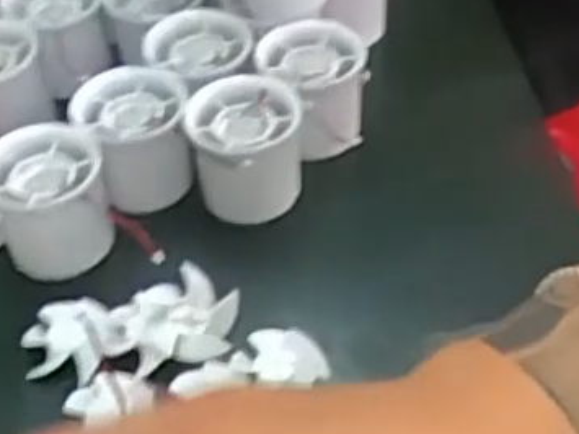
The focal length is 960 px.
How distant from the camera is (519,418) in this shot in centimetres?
26.2

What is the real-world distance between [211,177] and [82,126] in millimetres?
67

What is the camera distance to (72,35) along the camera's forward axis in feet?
1.77

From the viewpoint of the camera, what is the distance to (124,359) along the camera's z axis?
1.380ft

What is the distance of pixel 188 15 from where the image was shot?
1.718 feet

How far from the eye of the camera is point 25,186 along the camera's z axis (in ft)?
1.49

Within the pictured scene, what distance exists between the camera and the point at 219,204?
50.1 cm

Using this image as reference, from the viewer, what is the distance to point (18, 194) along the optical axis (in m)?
0.44

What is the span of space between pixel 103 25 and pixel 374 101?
0.16 meters

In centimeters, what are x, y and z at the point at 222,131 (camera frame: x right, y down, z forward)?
(-3.3, -4.2, 47.5)

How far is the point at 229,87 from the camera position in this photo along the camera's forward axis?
48.7 cm

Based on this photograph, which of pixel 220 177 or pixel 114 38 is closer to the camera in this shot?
pixel 220 177

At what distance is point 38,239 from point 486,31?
32.4 cm

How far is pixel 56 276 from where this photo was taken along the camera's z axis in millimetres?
475

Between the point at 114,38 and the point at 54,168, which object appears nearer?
the point at 54,168

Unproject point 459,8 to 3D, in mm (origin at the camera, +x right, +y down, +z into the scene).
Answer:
(113, -138, 643)

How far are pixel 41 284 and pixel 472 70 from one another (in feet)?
0.96

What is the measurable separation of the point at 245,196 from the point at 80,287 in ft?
0.31

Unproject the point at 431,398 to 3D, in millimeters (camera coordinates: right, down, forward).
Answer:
(41, 53, 273)

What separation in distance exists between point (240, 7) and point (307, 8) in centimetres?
4.5
